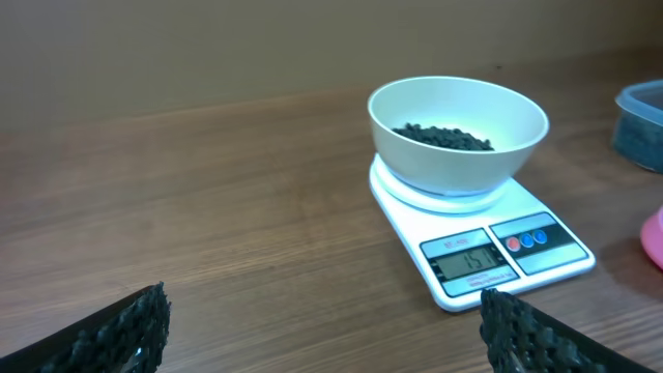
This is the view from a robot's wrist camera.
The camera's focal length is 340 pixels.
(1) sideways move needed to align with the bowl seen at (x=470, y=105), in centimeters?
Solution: Right 16.0 centimeters
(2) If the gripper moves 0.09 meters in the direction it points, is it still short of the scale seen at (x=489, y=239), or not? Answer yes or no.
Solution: Yes
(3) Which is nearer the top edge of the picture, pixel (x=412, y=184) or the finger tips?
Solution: Pixel (x=412, y=184)
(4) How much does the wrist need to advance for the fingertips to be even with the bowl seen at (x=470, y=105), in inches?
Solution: Around 12.7 inches
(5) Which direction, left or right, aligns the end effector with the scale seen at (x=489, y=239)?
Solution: Right
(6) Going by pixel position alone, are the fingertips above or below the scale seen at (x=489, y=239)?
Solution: Below
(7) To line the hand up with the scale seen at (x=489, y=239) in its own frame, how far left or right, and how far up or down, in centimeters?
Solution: Right 14.1 centimeters and down 10.3 centimeters
